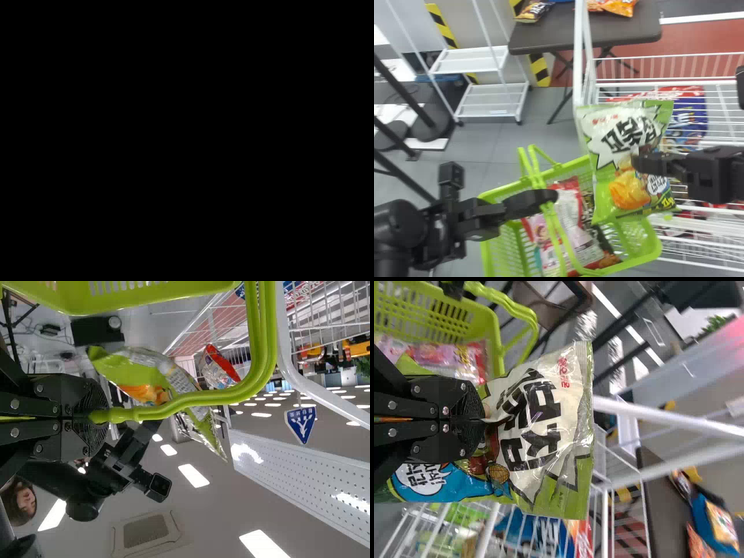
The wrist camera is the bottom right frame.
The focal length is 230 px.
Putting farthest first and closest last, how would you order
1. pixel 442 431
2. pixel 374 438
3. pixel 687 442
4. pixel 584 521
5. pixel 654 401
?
pixel 654 401 > pixel 687 442 > pixel 584 521 > pixel 442 431 > pixel 374 438

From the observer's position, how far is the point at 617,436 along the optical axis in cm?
215.6

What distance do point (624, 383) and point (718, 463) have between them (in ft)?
7.24

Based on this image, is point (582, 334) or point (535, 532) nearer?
point (535, 532)

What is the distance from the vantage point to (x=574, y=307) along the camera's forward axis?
117.9 centimetres

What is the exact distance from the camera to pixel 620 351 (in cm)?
403.0

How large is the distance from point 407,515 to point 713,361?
6.760ft

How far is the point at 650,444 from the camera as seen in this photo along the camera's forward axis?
1734mm

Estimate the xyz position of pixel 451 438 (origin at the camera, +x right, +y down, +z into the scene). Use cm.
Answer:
(-6.7, 1.2, 13.9)

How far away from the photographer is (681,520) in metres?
1.10

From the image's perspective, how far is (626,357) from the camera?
1894 millimetres

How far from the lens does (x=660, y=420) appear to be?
34.6 cm

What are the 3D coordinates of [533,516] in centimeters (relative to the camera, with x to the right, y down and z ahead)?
(-5.8, 20.1, 46.2)

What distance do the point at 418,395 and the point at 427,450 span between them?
1.16 inches

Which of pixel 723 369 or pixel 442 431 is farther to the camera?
pixel 723 369

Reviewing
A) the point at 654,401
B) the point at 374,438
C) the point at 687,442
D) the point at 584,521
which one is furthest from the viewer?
the point at 654,401

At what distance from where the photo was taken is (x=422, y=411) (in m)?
0.12

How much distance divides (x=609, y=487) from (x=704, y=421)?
257mm

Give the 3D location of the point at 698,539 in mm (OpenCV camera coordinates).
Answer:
(626, 562, 1036)

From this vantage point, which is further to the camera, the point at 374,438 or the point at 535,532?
the point at 535,532

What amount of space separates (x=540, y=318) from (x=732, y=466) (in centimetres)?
168.3

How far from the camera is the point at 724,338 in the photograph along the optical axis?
5.793ft

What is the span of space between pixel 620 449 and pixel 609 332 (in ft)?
3.16
